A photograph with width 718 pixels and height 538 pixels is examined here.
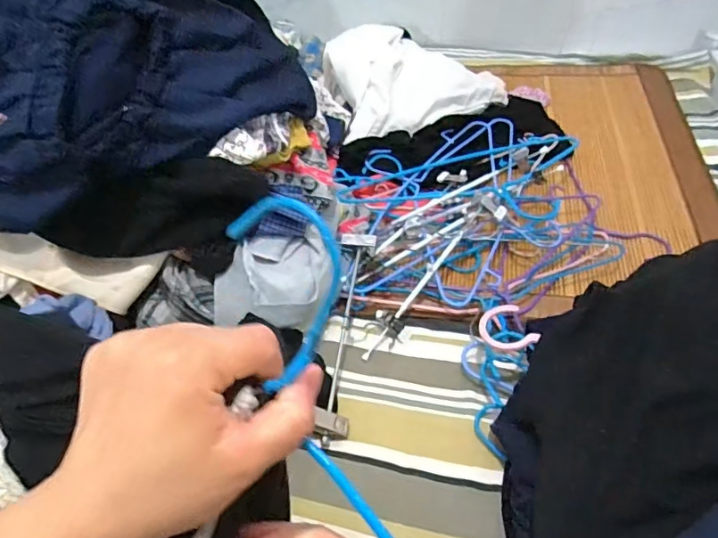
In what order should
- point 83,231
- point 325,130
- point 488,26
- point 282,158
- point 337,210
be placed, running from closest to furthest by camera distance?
point 83,231
point 282,158
point 337,210
point 325,130
point 488,26

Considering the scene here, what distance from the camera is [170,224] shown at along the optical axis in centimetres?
61.9

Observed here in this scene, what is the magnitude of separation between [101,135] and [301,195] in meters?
0.249

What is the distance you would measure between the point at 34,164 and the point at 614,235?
0.784m

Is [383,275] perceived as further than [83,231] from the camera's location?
Yes

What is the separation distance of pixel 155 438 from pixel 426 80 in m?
0.909

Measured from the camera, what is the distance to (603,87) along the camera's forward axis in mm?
1158

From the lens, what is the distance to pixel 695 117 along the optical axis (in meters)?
1.052

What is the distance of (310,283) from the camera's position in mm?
676

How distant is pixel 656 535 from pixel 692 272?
278 mm

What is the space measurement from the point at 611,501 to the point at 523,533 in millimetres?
84

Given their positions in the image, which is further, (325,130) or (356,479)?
(325,130)

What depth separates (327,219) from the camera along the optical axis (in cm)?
72.7

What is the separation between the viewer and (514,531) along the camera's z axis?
19.05 inches

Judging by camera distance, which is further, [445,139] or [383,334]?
[445,139]

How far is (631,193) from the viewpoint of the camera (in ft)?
2.968

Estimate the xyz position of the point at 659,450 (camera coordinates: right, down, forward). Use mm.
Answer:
(263, 159, 449)

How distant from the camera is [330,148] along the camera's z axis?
91.3 cm

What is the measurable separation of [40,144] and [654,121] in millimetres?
1079

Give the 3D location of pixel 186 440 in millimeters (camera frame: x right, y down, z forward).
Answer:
(-68, 68, 203)

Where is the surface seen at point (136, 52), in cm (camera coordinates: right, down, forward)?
(-25.0, -24.3, 57.8)

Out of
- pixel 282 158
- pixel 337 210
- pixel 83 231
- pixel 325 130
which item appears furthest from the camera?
pixel 325 130

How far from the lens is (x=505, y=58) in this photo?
1.261 metres
